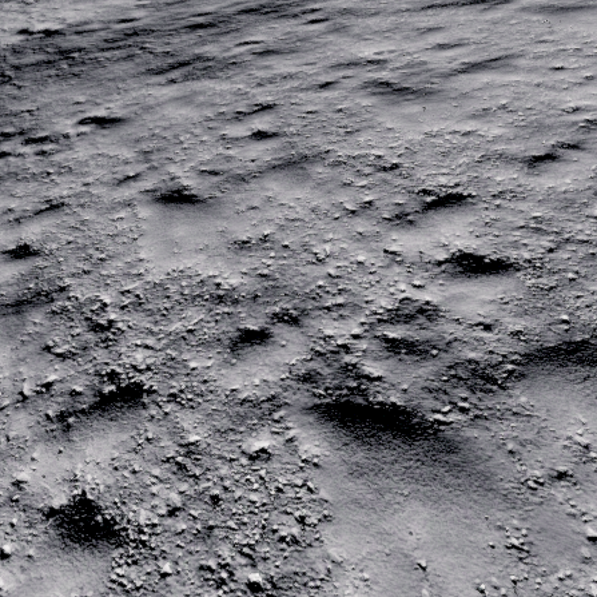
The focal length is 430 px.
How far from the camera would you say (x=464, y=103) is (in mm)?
6560

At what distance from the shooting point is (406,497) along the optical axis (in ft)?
10.3

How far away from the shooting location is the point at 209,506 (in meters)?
3.24

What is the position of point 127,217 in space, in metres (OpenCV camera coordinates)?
(-2.50, -1.20, 5.90)

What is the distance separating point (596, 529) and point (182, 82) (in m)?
10.0

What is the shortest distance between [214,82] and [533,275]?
763 centimetres

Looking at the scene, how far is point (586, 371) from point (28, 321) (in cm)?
549

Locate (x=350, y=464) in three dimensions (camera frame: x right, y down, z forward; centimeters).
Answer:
(36, 120, 333)

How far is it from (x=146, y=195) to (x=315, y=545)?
513 centimetres

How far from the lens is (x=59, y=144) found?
8010 mm

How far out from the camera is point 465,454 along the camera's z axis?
329 cm

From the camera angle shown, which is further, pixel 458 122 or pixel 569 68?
pixel 569 68

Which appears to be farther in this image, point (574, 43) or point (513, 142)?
point (574, 43)

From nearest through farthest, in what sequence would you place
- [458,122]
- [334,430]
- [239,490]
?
1. [239,490]
2. [334,430]
3. [458,122]

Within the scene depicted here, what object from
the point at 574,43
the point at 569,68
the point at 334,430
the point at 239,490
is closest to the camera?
the point at 239,490

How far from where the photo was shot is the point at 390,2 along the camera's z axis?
10.5m

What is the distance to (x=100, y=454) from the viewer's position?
359 cm

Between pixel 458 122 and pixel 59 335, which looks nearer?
pixel 59 335

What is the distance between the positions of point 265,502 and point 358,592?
2.56ft

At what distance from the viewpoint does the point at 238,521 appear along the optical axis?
3158 mm

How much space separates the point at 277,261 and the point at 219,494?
248cm

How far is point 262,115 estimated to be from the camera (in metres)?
7.40

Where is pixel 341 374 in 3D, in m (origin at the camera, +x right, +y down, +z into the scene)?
(0.34, 0.64, 3.82)
